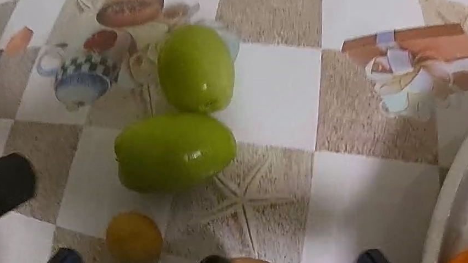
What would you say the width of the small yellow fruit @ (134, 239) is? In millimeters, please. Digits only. 27
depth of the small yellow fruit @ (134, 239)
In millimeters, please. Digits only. 143
